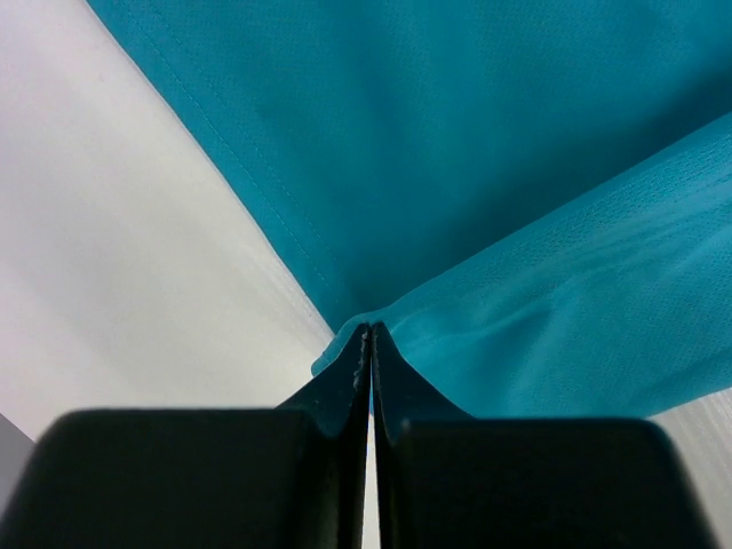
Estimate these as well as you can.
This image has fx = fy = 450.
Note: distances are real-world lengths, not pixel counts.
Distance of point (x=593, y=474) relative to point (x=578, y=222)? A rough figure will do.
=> Around 13 cm
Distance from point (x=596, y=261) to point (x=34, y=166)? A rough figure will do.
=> Around 23 cm
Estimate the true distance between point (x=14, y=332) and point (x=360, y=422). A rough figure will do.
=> Around 24 cm
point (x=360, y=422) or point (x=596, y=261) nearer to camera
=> Point (x=360, y=422)
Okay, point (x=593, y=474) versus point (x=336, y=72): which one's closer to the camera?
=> Point (x=593, y=474)
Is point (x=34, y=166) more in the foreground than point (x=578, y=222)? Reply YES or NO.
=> NO
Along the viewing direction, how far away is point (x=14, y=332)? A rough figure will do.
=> Around 23 cm
